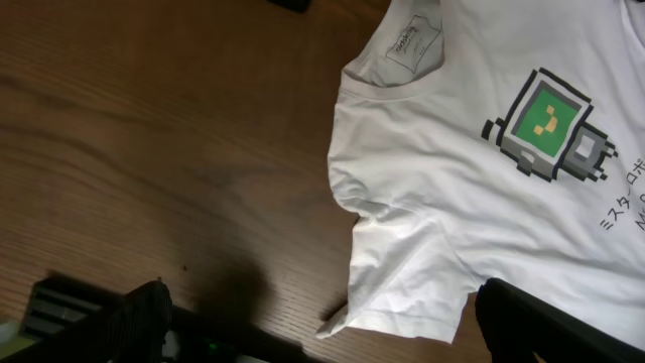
I want to know the distance between the gripper fingertips and the T-shirt at pixel (487, 149). No need to be exact. Answer: The distance from the fingertips to the T-shirt at pixel (487, 149) is 0.32 m.
